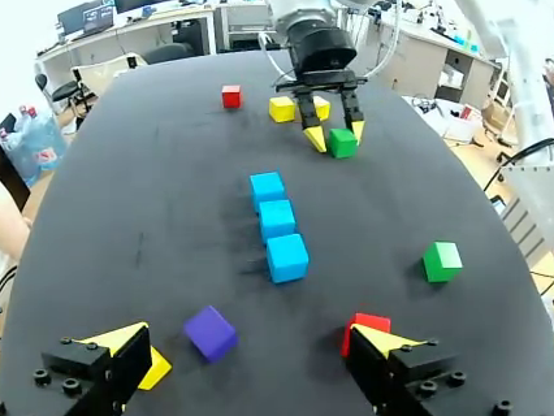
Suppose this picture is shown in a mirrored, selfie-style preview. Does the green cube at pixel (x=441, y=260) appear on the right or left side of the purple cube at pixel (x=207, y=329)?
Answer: Left
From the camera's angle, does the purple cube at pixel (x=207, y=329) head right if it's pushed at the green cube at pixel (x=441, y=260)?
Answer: Yes
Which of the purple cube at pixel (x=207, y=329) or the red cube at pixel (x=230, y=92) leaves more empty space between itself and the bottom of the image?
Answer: The red cube
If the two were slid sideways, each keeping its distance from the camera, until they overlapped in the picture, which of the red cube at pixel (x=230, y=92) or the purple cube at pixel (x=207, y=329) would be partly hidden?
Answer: The red cube
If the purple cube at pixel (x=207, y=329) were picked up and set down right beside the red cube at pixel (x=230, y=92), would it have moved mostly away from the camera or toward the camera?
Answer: Away from the camera
